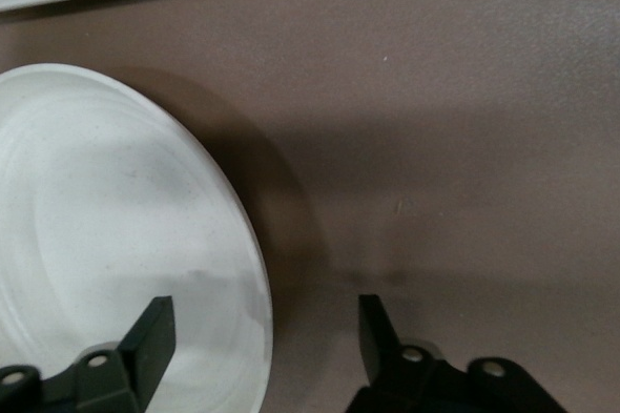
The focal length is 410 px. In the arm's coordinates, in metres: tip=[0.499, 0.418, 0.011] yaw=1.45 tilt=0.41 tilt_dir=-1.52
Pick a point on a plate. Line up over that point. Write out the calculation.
Plate: at (91, 225)
Spot straight below the gripper: (265, 310)
Error right in the picture ≈ -0.101 m
Error up in the picture ≈ 0.021 m
Picture right, in the arm's axes = (cos(yaw), sin(yaw)) = (cos(1.45), sin(1.45)) = (0.121, 0.993)
Picture up, in the arm's axes = (-sin(yaw), cos(yaw)) = (-0.993, 0.121)
Move = error right × picture right + error up × picture up = -0.101 × (0.121, 0.993) + 0.021 × (-0.993, 0.121) = (-0.033, -0.098) m
Target = tip + move = (0.499, 0.418) + (-0.033, -0.098) = (0.466, 0.320) m
Distance to move = √((-0.033)² + (-0.098)²) = 0.103 m
Lined up before moving (within 0.02 m)? 0.103 ≥ 0.02, so no
